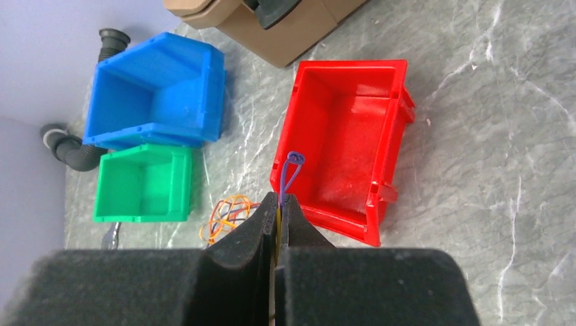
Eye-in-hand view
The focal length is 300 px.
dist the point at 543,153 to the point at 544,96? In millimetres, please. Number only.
55

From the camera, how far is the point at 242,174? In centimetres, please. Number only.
45.2

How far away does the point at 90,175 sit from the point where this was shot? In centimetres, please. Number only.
70.5

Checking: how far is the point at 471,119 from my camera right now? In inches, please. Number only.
11.9

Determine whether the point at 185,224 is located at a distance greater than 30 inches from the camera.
no

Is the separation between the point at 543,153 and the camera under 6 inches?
no

